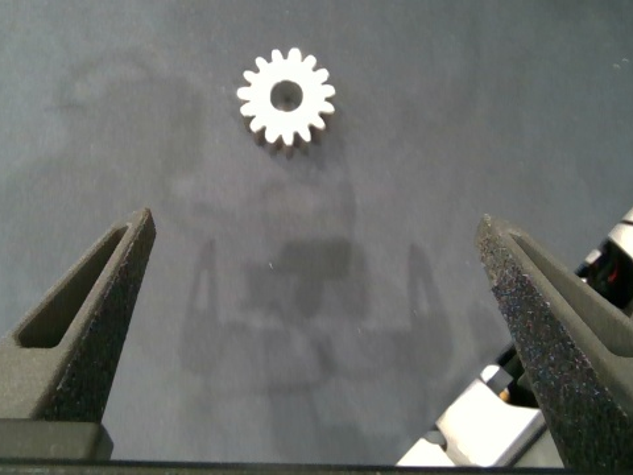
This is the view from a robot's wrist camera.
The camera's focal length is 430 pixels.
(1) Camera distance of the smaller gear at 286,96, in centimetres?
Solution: 20 centimetres
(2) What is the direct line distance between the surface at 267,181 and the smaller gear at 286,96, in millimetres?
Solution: 41 millimetres
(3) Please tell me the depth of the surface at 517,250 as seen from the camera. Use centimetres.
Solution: 11 centimetres
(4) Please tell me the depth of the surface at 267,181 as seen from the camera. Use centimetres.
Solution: 21 centimetres
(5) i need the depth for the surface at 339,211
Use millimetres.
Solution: 216 millimetres
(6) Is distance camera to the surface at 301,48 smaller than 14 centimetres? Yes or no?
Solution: no
